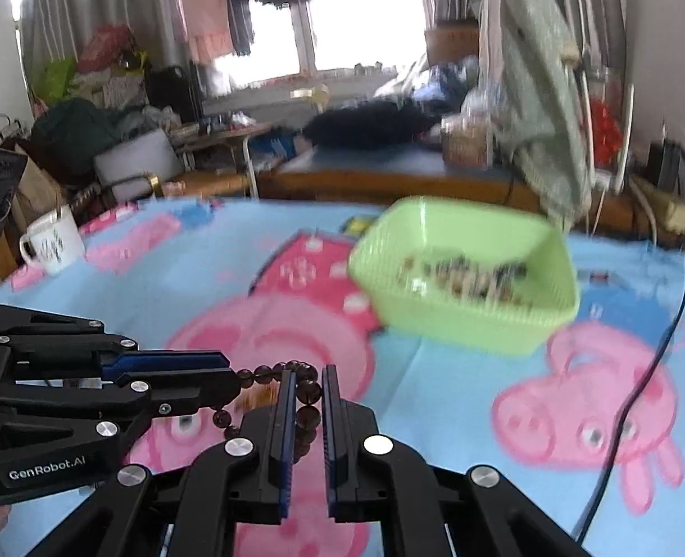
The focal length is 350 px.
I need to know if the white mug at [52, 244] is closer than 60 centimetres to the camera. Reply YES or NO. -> YES
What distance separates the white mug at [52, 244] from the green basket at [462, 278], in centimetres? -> 56
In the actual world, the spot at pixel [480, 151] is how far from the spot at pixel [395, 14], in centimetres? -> 157
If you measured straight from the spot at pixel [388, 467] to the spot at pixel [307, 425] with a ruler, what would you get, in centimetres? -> 6
